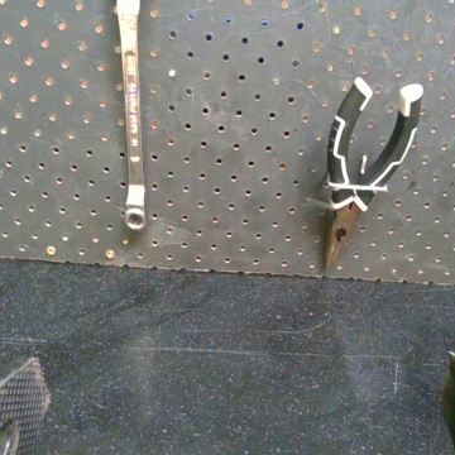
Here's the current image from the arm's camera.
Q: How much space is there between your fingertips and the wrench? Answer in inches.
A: 10.0 in
